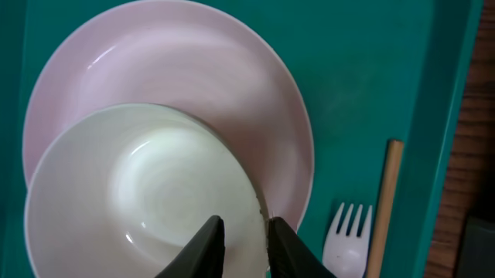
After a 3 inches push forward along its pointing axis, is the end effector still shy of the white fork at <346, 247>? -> Nope.
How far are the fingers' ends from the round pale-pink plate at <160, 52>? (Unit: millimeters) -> 126 millimeters.
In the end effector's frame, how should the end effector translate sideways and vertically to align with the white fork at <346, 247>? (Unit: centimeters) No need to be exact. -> Right: 6 centimeters, then down: 5 centimeters.
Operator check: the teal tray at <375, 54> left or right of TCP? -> Right.
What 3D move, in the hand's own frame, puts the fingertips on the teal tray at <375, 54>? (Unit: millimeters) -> Right: 76 millimeters, then up: 55 millimeters, then forward: 82 millimeters.
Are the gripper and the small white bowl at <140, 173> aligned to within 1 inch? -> Nope.
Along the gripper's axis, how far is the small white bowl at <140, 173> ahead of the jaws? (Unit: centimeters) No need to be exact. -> 7 centimeters.
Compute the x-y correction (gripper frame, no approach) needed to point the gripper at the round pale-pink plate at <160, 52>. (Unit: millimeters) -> Left: 56 millimeters, then up: 54 millimeters.
